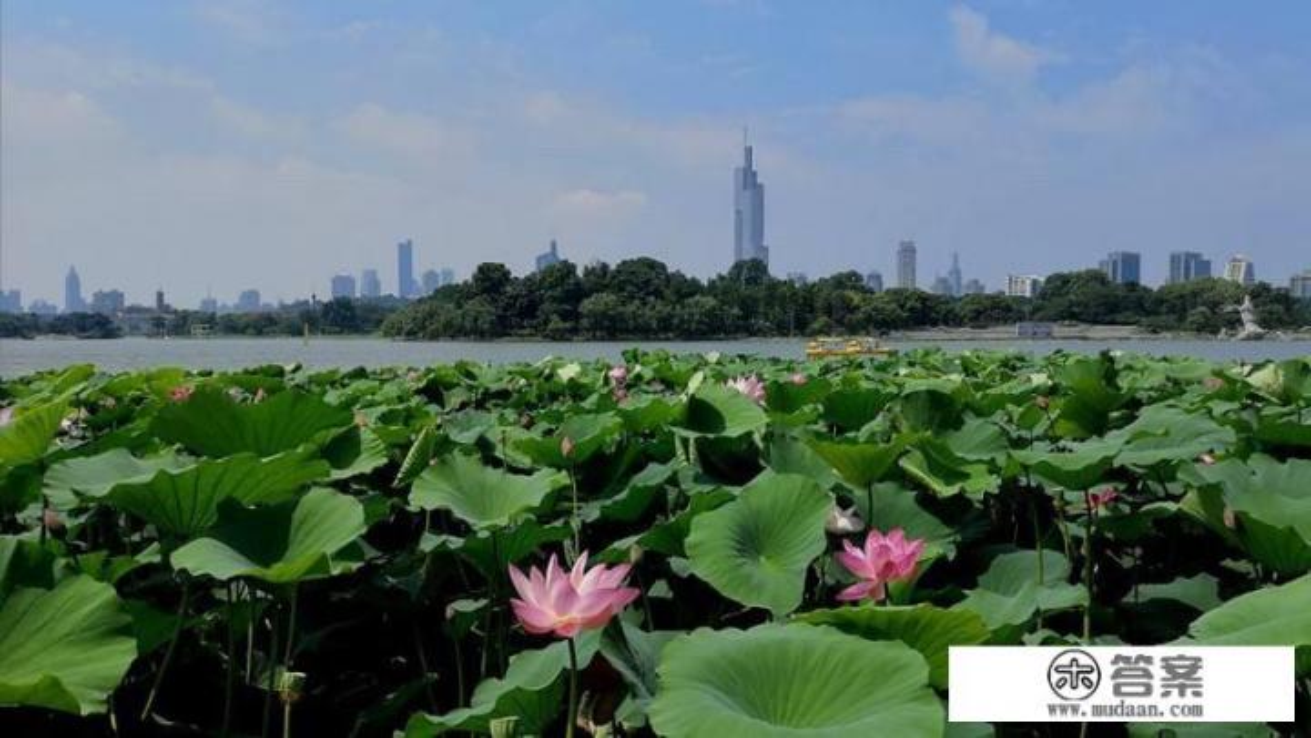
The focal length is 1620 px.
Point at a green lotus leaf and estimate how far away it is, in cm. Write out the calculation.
Location: (212, 489)
Endpoints: (110, 503), (326, 467)
Apparent size = √((326 - 110)² + (503 - 467)²) = 219 px
Actual size ≈ 43.7 cm
Distance from the camera = focal length × actual size / apparent size = 1620 × 43.7 / 219 = 323.3 cm
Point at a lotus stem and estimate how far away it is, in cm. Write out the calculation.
Location: (170, 649)
Endpoints: (142, 720), (190, 580)
Apparent size = √((190 - 142)² + (720 - 580)²) = 148 px
Actual size ≈ 29.4 cm
Distance from the camera = focal length × actual size / apparent size = 1620 × 29.4 / 148 = 321.8 cm
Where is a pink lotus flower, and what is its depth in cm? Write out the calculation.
Location: (569, 596)
Endpoints: (510, 604), (636, 589)
Apparent size = √((636 - 510)² + (604 - 589)²) = 127 px
Actual size ≈ 21.0 cm
Distance from the camera = focal length × actual size / apparent size = 1620 × 21.0 / 127 = 267.9 cm
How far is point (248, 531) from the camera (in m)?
3.175
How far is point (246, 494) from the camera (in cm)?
329.0
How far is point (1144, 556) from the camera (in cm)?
384.3
